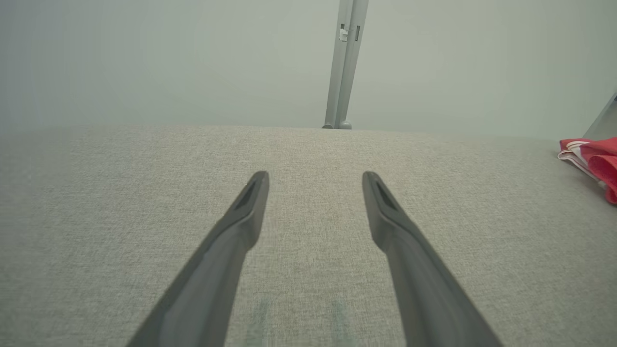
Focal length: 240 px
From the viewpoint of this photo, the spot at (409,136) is 40.4 centimeters away.
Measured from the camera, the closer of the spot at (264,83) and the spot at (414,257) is the spot at (414,257).
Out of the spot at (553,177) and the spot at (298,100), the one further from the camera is the spot at (298,100).
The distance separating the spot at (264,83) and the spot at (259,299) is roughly 57.0 centimeters.
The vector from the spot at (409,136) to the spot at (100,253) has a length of 42.4 centimeters.
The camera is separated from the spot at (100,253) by 16.8 centimeters.
